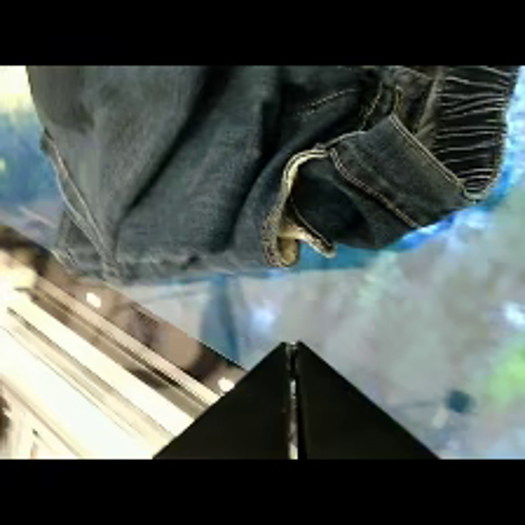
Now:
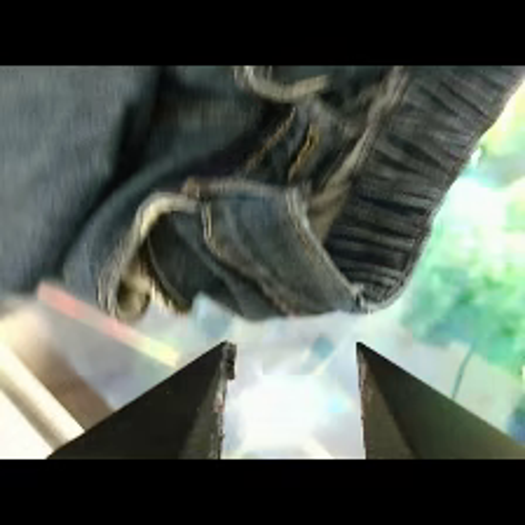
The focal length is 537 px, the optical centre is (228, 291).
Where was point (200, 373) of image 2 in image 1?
on the gripper
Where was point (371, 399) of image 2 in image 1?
on the gripper
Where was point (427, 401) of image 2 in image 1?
on the gripper
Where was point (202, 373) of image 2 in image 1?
on the gripper
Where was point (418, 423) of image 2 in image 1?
on the gripper
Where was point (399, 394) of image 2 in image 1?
on the gripper
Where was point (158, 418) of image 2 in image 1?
on the gripper
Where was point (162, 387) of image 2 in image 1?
on the gripper
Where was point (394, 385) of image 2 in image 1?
on the gripper
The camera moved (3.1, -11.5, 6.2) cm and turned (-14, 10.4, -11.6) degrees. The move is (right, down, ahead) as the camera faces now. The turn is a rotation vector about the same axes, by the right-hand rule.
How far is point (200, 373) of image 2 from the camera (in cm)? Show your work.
Same point in image 1: it moves with the camera, so can't triangulate
Depth ≈ 13.8 cm
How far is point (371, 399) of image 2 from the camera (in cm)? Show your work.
Same point in image 1: it moves with the camera, so can't triangulate
Depth ≈ 14.3 cm
